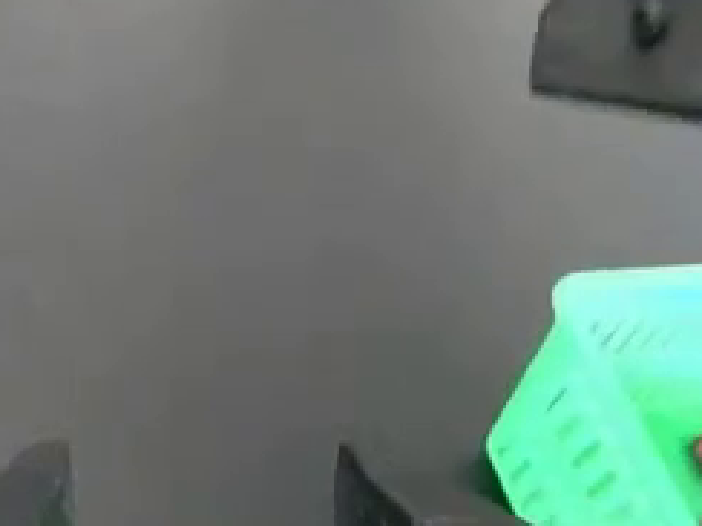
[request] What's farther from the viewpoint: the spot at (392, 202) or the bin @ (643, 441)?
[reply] spot at (392, 202)
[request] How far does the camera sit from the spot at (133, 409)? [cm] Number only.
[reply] 21.9
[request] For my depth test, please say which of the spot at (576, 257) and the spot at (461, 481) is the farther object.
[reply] spot at (576, 257)
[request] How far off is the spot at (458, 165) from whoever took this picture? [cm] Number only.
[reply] 32.5
